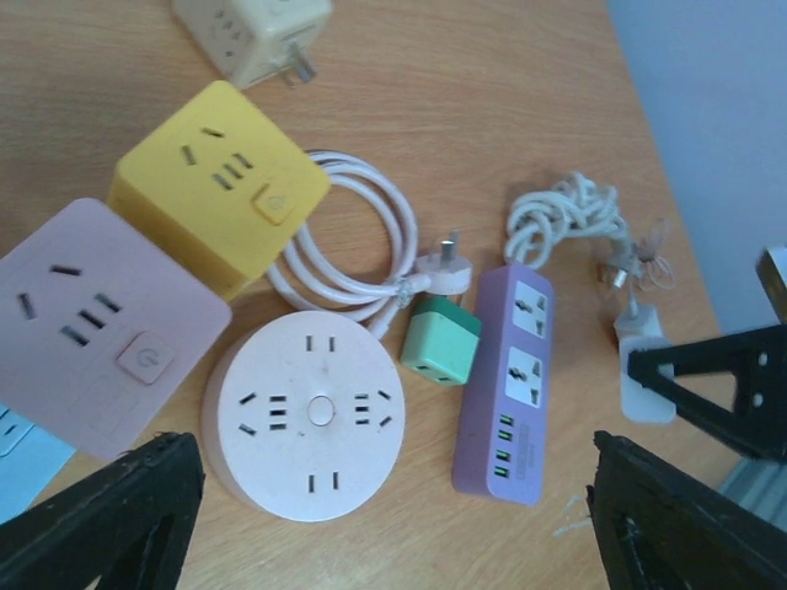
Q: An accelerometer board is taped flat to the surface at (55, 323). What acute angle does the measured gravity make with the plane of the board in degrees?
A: Approximately 90°.
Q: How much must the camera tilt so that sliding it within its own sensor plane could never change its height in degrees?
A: Approximately 38°.
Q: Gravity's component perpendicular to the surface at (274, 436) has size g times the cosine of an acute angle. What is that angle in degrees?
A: Approximately 1°.
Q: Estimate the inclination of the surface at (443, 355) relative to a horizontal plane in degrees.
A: Approximately 5°.
